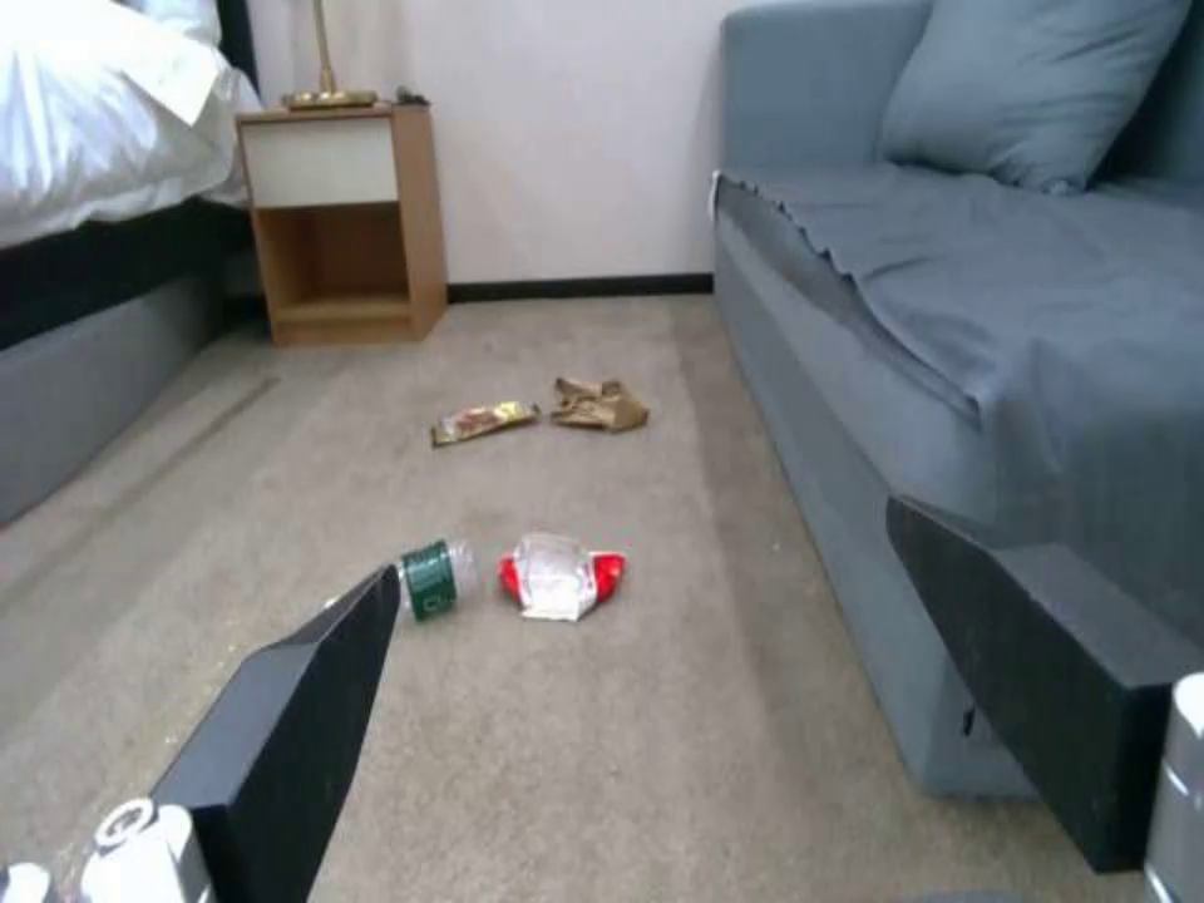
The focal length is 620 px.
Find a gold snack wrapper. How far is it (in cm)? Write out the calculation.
Location: (478, 422)
Endpoints: (432, 434), (537, 406)
Apparent size = sqrt((537 - 432)^2 + (434 - 406)^2) = 109 px
Physical size: about 19.9 cm
Depth = focal length * physical size / apparent size = 620 * 19.9 / 109 = 113.2 cm
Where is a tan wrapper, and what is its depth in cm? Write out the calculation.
Location: (596, 405)
Endpoints: (557, 398), (649, 410)
Apparent size = sqrt((649 - 557)^2 + (410 - 398)^2) = 93 px
Physical size: about 17.3 cm
Depth = focal length * physical size / apparent size = 620 * 17.3 / 93 = 115.3 cm
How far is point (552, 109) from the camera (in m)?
1.72
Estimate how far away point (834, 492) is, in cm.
69.9
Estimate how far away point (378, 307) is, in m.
1.59
